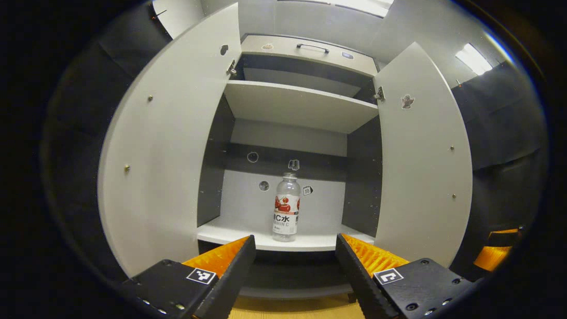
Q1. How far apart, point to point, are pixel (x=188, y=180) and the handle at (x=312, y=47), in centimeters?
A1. 56.6 centimeters.

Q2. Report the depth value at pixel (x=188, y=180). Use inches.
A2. 10.2 inches.

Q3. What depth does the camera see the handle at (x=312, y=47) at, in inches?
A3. 17.5 inches.

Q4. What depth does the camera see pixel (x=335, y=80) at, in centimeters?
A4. 50.9 centimeters.

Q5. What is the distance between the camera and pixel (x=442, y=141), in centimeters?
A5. 19.7 centimeters.

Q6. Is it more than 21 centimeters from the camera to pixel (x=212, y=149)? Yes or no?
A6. Yes.

